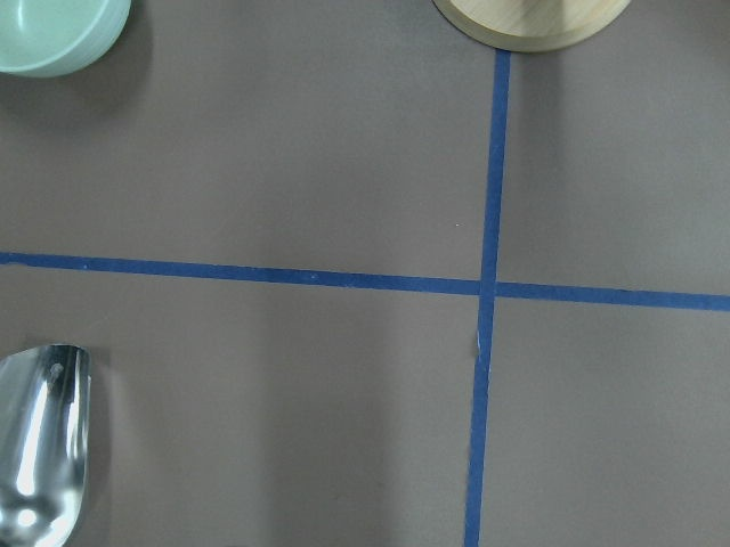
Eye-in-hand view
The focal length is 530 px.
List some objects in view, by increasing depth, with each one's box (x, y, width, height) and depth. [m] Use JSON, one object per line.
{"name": "metal scoop", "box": [0, 344, 90, 203], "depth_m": 0.373}
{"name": "light green bowl", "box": [0, 0, 131, 77], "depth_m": 0.375}

